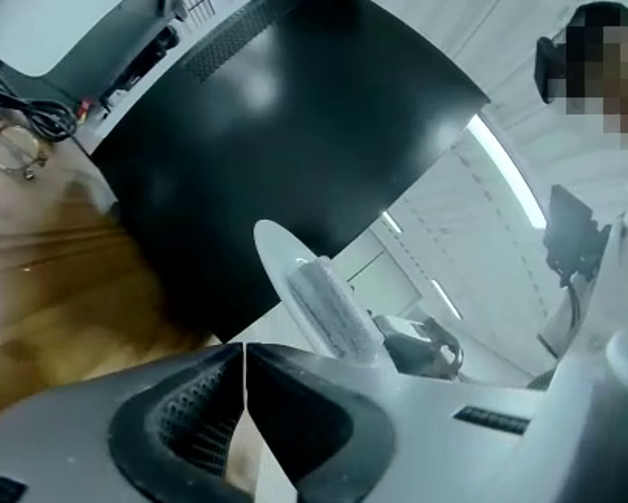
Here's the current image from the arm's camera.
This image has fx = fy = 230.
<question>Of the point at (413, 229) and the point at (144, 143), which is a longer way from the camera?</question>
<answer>point at (413, 229)</answer>
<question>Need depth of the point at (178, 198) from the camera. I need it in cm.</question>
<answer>24.5</answer>
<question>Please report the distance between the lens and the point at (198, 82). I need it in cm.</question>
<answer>24.0</answer>
